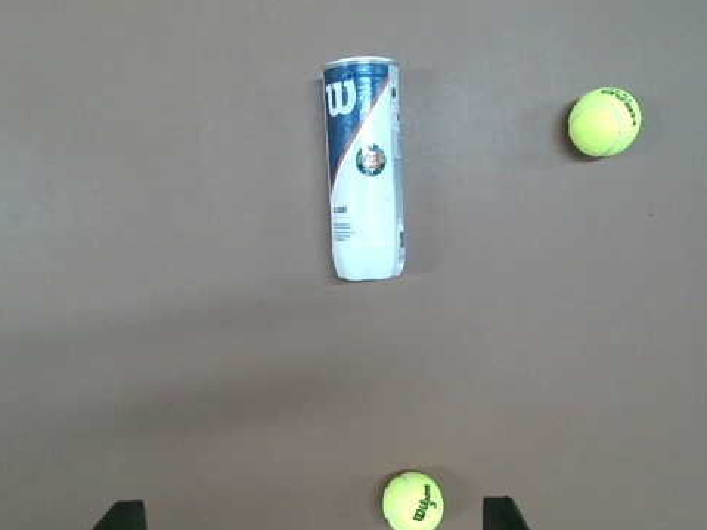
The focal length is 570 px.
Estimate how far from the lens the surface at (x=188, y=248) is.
63.2 centimeters, roughly.

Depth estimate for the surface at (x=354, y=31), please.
Roughly 60.5 centimeters from the viewpoint.

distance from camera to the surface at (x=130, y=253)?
Approximately 63.4 centimeters.

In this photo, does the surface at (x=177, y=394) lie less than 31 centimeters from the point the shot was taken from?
no

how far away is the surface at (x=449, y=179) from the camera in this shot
I'd estimate 62.1 centimeters.

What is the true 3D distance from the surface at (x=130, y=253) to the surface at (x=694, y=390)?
Just about 65.6 centimeters.

